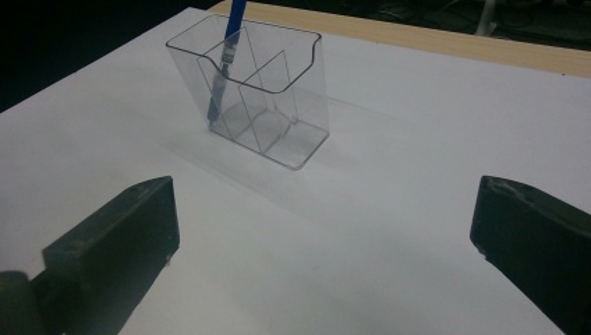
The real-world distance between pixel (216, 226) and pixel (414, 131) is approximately twenty centimetres.
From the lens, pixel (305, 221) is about twenty-four centimetres away.
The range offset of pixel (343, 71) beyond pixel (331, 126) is six centimetres.
